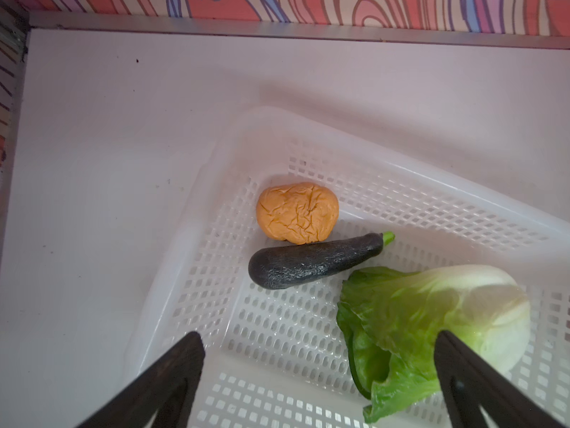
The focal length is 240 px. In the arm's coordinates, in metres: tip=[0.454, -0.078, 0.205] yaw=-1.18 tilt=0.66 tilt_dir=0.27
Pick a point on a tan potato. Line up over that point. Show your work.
Tan potato: at (298, 208)
Spot straight below the gripper: (301, 289)
Gap right in the picture ~ -0.005 m
Gap up in the picture ~ 0.078 m
Picture right, in the arm's axes = (cos(yaw), sin(yaw)) = (cos(-1.18), sin(-1.18)) = (0.381, -0.925)
Picture up, in the arm's axes = (-sin(yaw), cos(yaw)) = (0.925, 0.381)
Move = gap right * picture right + gap up * picture up = -0.005 * (0.381, -0.925) + 0.078 * (0.925, 0.381) = (0.070, 0.034) m
Goal = tip + move = (0.454, -0.078) + (0.070, 0.034) = (0.524, -0.044) m
Length of the move = sqrt(0.070**2 + 0.034**2) = 0.078 m
Lined up before the move (within 0.02 m)? 0.078 >= 0.02, so no
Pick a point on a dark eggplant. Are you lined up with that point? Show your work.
Dark eggplant: at (281, 266)
Spot straight below the gripper: (301, 289)
Gap right in the picture ~ -0.021 m
Gap up in the picture ~ 0.026 m
Picture right, in the arm's axes = (cos(yaw), sin(yaw)) = (cos(-1.18), sin(-1.18)) = (0.381, -0.925)
Picture up, in the arm's axes = (-sin(yaw), cos(yaw)) = (0.925, 0.381)
Move = gap right * picture right + gap up * picture up = -0.021 * (0.381, -0.925) + 0.026 * (0.925, 0.381) = (0.016, 0.029) m
Goal = tip + move = (0.454, -0.078) + (0.016, 0.029) = (0.470, -0.049) m
Length of the move = sqrt(0.016**2 + 0.029**2) = 0.033 m
Lined up (within 0.02 m)? 0.033 >= 0.02, so no
